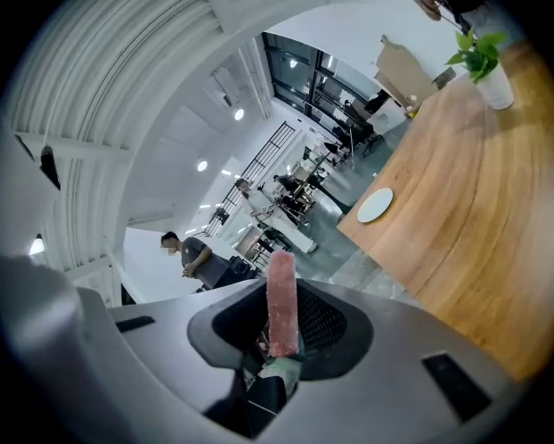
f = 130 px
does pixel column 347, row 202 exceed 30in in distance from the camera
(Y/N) Y
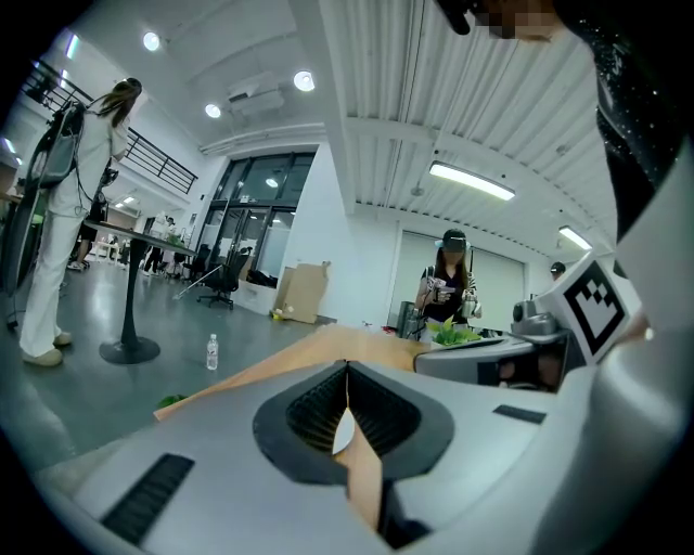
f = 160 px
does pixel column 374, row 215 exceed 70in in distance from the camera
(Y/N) Y
